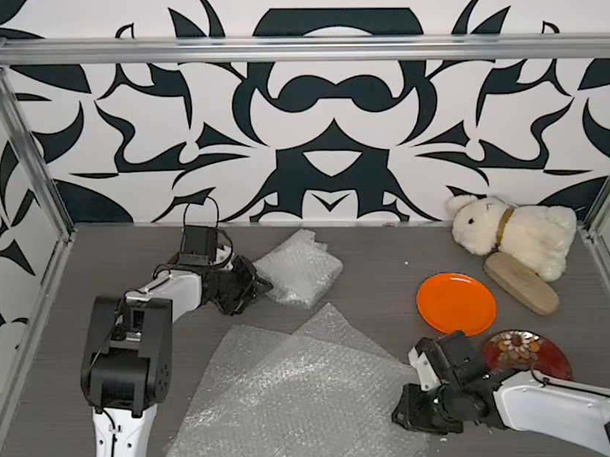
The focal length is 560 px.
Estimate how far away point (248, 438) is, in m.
0.91
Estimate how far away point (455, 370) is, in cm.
74.9
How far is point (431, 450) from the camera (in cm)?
90.6
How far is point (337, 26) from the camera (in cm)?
94.4
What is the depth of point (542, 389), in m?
0.62
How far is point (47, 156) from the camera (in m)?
1.14
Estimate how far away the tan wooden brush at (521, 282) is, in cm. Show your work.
True size: about 16.9 cm
Endpoints: (484, 257), (558, 307)
Apparent size = sqrt((558 - 484)^2 + (307 - 257)^2) = 89 px
Depth = focal length * true size / apparent size = 560 * 16.9 / 89 = 106.3 cm
